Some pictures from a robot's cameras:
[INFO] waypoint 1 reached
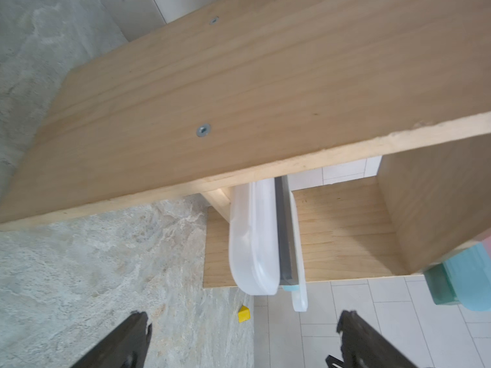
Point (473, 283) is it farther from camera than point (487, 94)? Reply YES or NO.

YES

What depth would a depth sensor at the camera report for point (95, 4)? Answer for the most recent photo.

Estimated at 34.2 cm.

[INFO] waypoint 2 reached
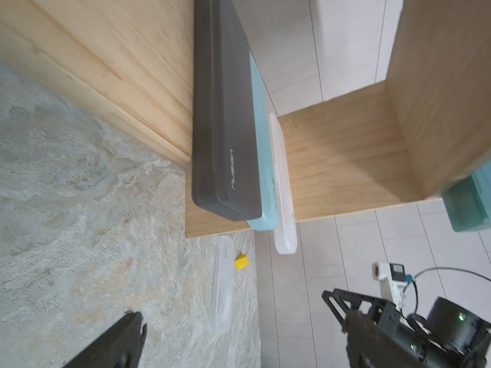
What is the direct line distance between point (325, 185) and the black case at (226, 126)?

Around 25.5 cm.

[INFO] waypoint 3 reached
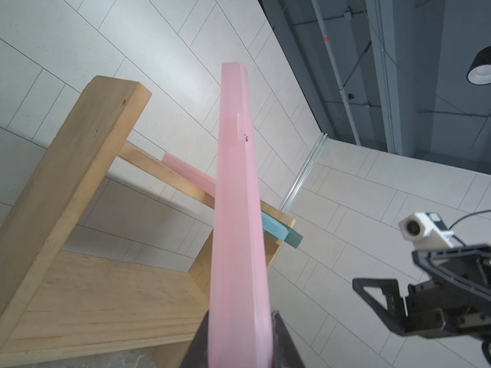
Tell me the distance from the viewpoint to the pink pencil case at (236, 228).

I'd say 9.4 cm.

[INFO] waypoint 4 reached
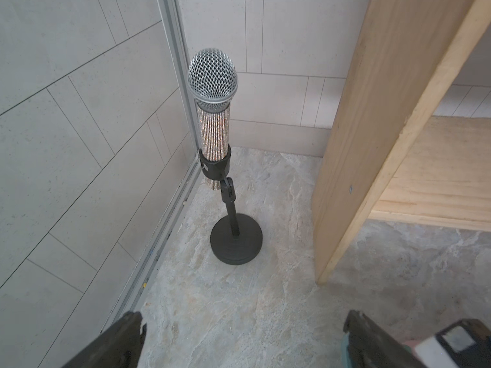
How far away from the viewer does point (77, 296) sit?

About 33.3 cm from the camera.

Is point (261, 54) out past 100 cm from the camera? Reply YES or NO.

NO

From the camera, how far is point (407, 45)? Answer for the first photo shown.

I'd estimate 11.6 cm.

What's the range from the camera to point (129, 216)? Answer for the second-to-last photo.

60.3 cm, roughly.

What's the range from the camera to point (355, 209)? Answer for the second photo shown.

I'd say 33.5 cm.

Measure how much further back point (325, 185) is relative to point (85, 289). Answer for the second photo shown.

10.3 cm more distance.

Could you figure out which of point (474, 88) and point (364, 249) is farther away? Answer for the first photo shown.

Point (364, 249), by depth.

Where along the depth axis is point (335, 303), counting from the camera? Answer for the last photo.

About 36.6 cm from the camera.

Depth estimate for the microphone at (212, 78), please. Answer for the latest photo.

Around 22.6 cm.

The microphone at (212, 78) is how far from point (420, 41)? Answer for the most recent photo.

The distance is about 17.0 cm.

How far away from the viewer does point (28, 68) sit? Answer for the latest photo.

24.3 cm, roughly.

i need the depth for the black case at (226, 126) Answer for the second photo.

I'd estimate 15.6 cm.

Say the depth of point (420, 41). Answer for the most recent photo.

Roughly 15.8 cm.

